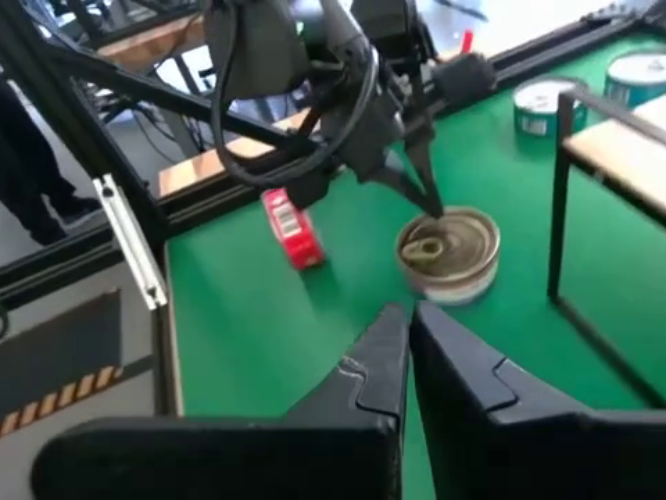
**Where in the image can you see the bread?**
I can't spot any bread.

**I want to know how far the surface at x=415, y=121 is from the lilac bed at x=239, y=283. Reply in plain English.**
I can't find the lilac bed in this picture.

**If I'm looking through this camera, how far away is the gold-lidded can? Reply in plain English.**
As far as I can tell, the gold-lidded can is 38.5 cm from the camera.

